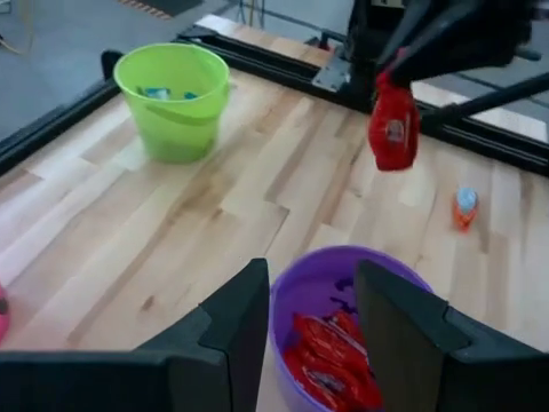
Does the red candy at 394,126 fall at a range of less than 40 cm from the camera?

Yep.

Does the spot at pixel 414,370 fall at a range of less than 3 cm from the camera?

Nope.

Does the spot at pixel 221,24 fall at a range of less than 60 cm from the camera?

Nope.

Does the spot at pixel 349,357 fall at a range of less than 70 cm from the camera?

Yep.

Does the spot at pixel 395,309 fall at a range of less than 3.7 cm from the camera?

Nope.

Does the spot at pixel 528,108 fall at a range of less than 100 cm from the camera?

Nope.

